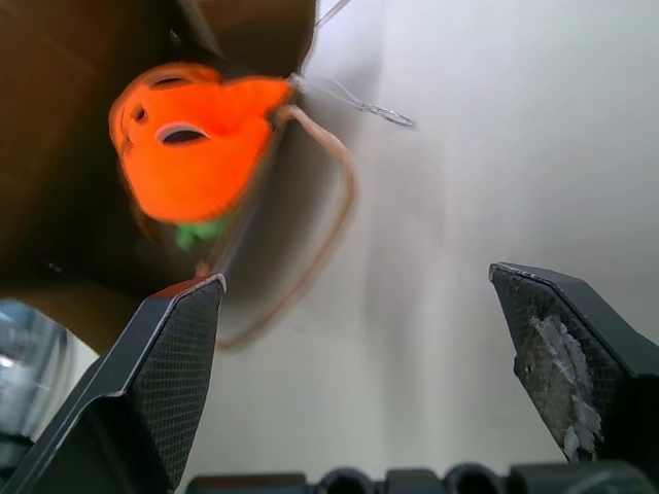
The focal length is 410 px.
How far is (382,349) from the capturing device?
171mm

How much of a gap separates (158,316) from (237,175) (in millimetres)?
122

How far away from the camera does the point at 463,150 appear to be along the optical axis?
0.566 ft

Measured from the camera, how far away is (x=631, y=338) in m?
0.06

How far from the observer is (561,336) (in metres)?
0.07

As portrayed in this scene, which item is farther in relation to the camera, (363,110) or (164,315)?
(363,110)

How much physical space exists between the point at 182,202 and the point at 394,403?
12.5cm

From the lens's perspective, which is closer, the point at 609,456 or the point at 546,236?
the point at 609,456

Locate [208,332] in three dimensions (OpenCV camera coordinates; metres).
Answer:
(-0.026, 0.019, 0.091)

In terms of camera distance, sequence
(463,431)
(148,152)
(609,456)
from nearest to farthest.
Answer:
(609,456) < (463,431) < (148,152)

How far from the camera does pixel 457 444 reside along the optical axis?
13.3cm

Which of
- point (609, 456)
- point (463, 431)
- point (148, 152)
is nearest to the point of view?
point (609, 456)

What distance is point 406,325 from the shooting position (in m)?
0.17

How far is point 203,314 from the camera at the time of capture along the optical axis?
89mm

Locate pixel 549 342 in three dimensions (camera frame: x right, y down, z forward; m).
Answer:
(0.043, 0.018, 0.077)

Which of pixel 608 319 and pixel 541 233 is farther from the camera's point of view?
pixel 541 233

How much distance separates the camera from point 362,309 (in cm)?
18.5

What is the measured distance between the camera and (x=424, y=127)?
0.19 metres

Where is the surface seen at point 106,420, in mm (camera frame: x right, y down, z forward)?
(-31, 25, 58)

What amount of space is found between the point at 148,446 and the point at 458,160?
15.5cm

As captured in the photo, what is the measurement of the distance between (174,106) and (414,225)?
0.12 metres

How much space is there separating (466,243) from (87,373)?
13.4 cm
